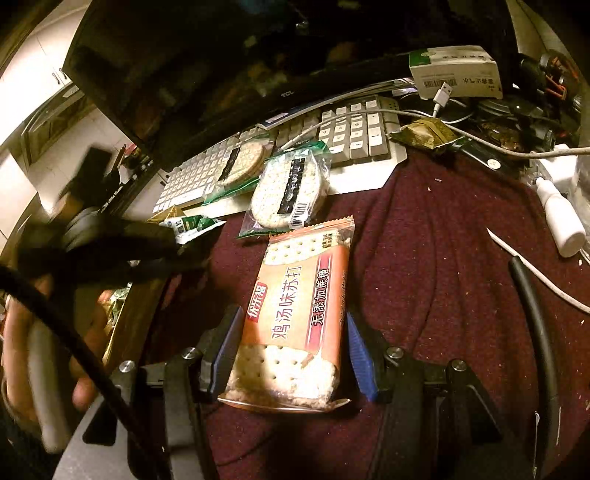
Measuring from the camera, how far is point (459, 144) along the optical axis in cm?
13.7

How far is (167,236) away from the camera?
0.444 feet

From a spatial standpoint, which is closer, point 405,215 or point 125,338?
point 405,215

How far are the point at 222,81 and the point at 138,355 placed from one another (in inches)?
14.65

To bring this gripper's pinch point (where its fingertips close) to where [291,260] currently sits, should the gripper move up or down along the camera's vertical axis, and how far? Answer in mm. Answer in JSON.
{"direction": "up", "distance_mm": 30}

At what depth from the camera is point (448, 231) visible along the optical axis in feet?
0.385

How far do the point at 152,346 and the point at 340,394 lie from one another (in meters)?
0.194

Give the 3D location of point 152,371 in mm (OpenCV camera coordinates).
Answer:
(-54, 47, 66)

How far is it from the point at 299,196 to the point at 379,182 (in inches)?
2.72

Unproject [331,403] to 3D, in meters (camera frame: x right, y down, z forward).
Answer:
(0.017, 0.067, 0.082)

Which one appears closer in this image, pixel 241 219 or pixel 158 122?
pixel 241 219

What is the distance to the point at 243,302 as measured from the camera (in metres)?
0.167

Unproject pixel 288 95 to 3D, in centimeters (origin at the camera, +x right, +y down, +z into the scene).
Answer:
(-0.6, -21.7, 26.7)

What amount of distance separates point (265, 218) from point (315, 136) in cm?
12.1

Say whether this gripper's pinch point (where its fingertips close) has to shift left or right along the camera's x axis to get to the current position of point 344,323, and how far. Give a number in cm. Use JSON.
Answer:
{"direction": "right", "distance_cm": 2.5}

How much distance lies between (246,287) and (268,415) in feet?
0.326

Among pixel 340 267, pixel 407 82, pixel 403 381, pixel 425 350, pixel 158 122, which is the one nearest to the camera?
pixel 403 381

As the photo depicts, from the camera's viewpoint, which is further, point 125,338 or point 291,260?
point 125,338

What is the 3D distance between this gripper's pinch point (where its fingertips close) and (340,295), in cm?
3.2

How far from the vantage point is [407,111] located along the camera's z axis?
19.2 cm

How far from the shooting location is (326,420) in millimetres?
88

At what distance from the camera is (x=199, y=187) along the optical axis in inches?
12.25

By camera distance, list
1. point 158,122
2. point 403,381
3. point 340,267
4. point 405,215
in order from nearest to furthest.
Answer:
point 403,381
point 340,267
point 405,215
point 158,122

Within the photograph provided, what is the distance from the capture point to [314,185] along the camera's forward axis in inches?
7.05

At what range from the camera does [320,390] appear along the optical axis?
0.085m

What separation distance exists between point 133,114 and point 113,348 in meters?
0.420

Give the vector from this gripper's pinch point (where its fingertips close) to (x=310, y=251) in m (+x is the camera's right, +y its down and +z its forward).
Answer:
(0.009, -0.036, 0.006)
